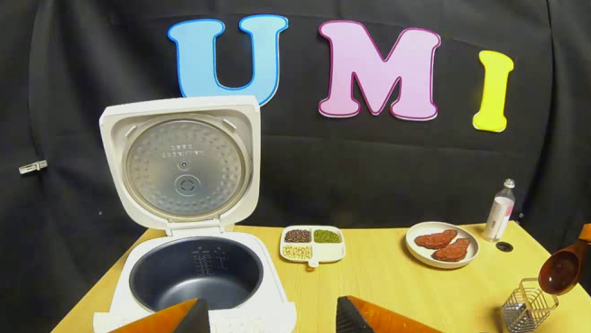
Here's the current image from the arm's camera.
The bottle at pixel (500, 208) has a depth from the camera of 62.9 cm.
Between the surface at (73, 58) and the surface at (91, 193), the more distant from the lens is the surface at (91, 193).
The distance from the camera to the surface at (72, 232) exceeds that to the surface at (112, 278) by 24.4 cm.
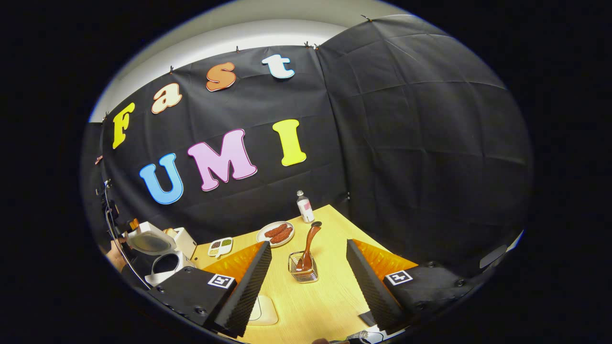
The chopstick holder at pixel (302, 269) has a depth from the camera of 35.6 cm.
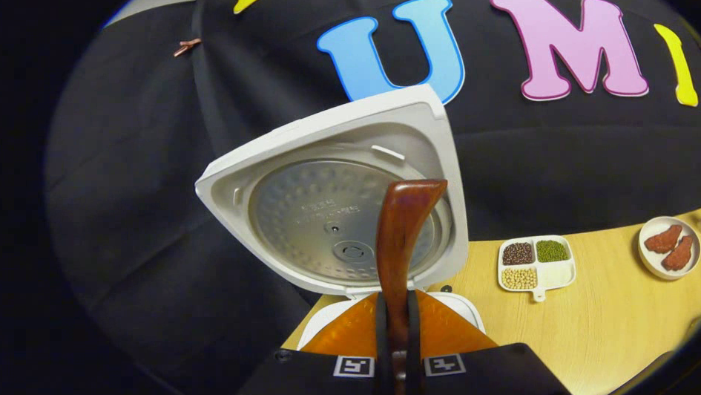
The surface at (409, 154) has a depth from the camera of 14.0 cm.
